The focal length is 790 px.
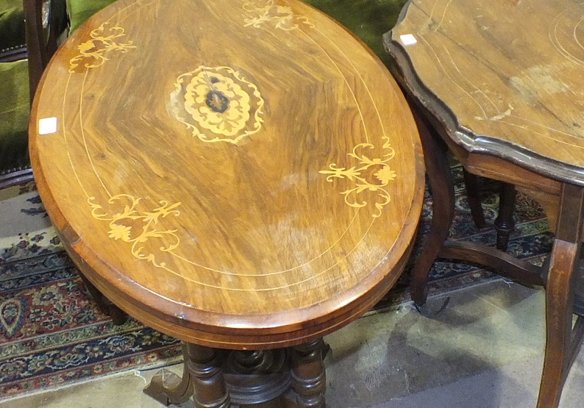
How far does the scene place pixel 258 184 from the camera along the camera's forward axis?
111 cm

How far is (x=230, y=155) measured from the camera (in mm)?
1163

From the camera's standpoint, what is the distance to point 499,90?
120cm

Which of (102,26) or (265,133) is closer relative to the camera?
(265,133)

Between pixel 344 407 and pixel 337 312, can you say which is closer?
pixel 337 312

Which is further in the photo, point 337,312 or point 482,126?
point 482,126

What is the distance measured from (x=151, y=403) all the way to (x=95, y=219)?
0.71 meters

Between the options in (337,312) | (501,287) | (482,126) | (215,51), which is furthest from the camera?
(501,287)

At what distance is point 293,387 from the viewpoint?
1297mm

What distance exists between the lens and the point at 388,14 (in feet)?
6.46

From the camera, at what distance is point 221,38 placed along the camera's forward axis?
1.46m

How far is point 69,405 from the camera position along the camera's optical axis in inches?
65.4

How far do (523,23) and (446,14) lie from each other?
0.14 meters

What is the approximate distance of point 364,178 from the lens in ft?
3.65

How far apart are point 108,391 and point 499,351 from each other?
83 cm

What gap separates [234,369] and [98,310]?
0.62 meters

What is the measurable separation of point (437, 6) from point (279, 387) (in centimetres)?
73

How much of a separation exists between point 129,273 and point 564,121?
647 millimetres

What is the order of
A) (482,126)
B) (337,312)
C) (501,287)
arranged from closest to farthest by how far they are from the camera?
(337,312) → (482,126) → (501,287)

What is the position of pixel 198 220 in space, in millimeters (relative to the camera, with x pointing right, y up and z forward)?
(-120, -22, 1048)

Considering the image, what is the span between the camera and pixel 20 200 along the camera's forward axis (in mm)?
2193

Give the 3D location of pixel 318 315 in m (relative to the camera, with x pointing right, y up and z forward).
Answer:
(0.03, -0.13, 0.93)

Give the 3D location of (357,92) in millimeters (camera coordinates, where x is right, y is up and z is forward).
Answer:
(109, 184, 1294)
